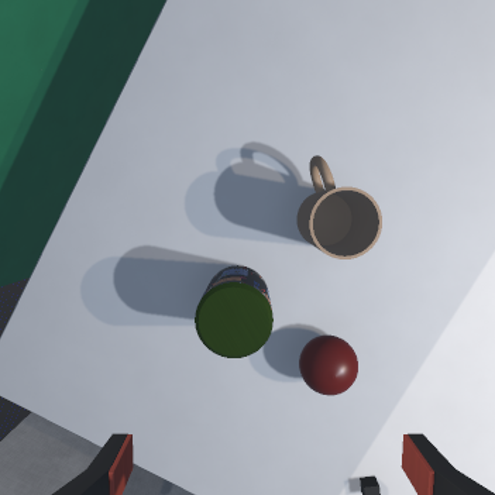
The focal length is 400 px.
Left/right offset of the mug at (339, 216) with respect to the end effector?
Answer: About 10.0 centimetres right, I think.
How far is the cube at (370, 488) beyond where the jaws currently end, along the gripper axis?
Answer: Roughly 29.8 centimetres.
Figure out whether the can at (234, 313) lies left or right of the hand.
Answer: Going by the photo, left.
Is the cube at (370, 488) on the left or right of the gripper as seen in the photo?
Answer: Right, judging by the image.
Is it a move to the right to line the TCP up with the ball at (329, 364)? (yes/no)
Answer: Yes.
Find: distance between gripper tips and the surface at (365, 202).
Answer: It's 27.6 centimetres.
